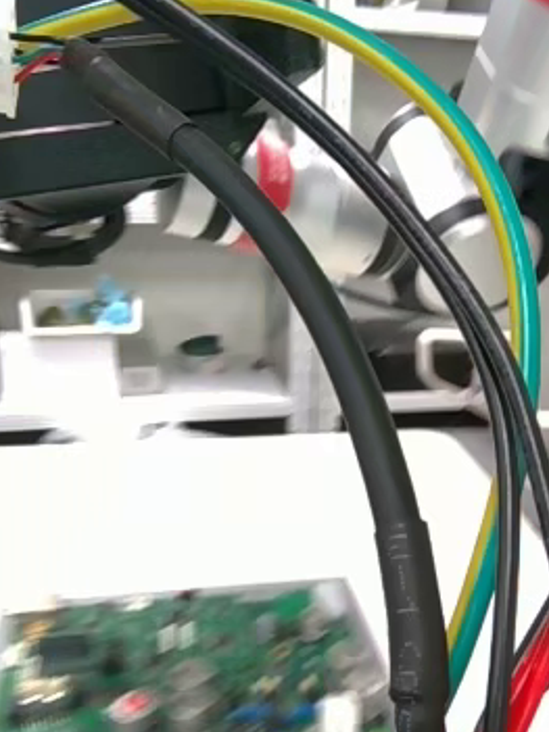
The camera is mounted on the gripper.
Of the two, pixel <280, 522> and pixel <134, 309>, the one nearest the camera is pixel <280, 522>.
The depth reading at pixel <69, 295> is 2.70 m.
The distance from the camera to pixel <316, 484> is 0.98 m.
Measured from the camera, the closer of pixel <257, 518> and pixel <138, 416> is pixel <257, 518>.
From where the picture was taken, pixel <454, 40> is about 2.68 m away.
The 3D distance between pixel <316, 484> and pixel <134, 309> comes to 1.74 m.
